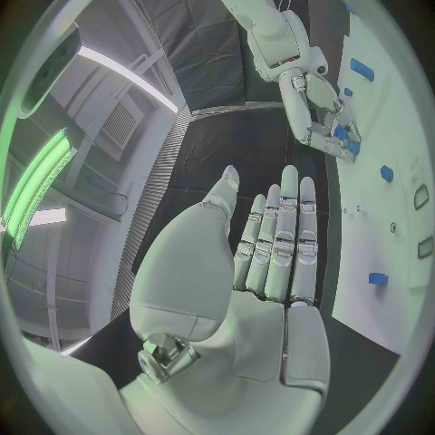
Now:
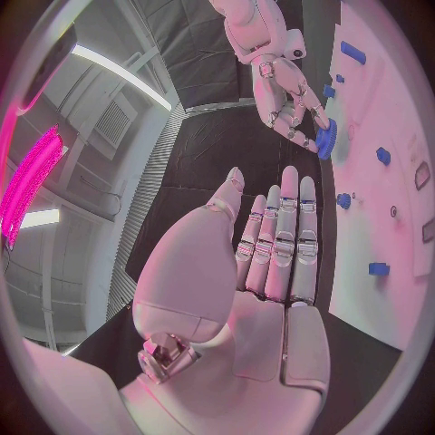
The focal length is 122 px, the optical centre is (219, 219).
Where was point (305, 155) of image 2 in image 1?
[310, 159]
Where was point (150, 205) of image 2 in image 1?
[157, 206]
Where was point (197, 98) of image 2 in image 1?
[203, 101]
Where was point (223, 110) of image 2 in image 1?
[229, 113]
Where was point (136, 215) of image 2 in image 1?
[142, 216]
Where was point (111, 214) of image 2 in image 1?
[118, 214]
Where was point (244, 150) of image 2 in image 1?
[250, 154]
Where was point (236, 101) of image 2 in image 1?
[242, 104]
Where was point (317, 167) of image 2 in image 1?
[323, 171]
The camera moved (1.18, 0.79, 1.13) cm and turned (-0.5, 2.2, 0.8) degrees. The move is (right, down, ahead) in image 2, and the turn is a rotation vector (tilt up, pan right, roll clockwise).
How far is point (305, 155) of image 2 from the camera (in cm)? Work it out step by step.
Match in image 1: (310, 159)
Lens distortion: too large to triangulate
Depth ≈ 65.3 cm
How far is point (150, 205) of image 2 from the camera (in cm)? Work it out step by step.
Match in image 1: (157, 206)
Lens distortion: too large to triangulate
Depth ≈ 108.2 cm
